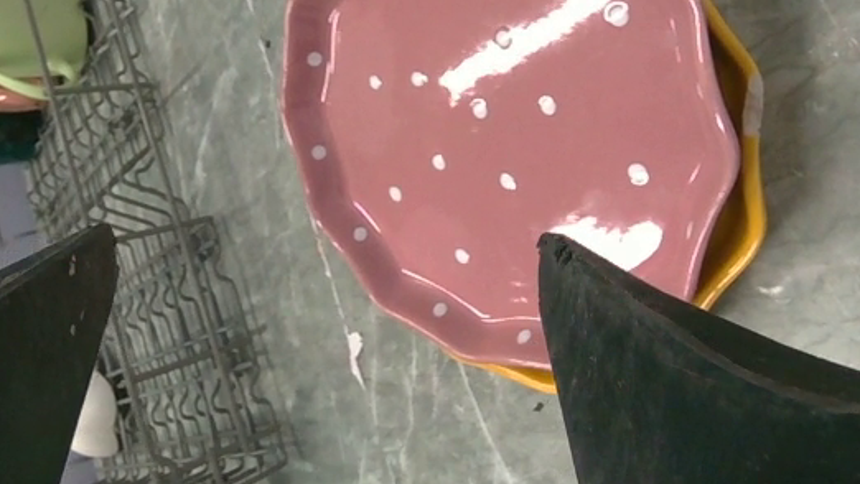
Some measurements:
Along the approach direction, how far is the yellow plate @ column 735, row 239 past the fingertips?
39mm

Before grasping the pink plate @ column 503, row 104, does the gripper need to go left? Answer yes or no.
no

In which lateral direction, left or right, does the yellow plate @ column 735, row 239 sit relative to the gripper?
right

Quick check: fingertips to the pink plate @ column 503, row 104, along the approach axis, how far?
105mm

